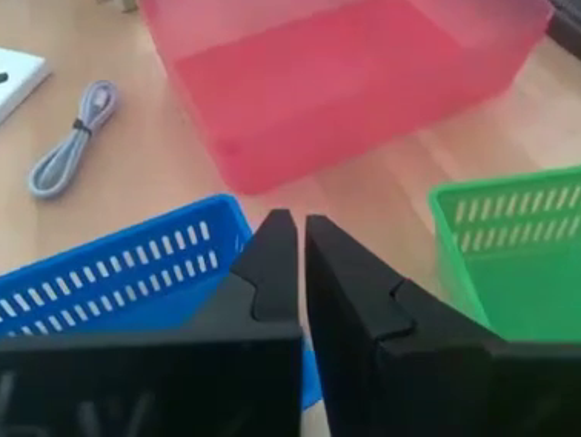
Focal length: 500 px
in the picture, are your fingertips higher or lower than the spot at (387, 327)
higher
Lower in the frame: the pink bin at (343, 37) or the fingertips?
the fingertips
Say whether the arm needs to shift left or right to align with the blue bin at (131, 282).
left
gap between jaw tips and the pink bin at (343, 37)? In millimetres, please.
361mm
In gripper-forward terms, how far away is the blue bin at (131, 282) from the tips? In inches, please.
5.2in
